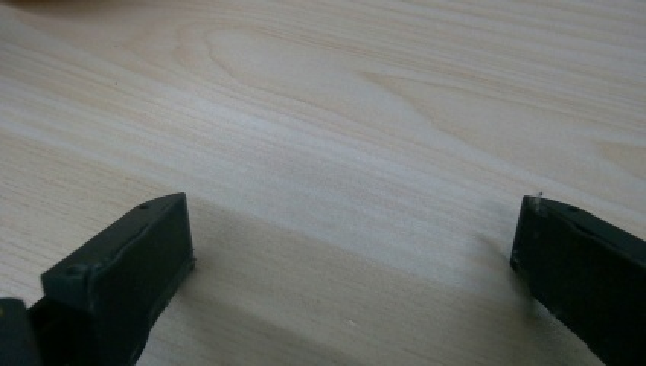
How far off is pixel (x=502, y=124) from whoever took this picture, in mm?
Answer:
120
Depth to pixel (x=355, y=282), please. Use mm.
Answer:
94
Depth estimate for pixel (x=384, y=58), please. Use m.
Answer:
0.135
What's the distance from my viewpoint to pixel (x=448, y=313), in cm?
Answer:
9.0
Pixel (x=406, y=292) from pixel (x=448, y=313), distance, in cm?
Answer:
1.2
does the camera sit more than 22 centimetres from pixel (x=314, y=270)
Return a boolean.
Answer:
false
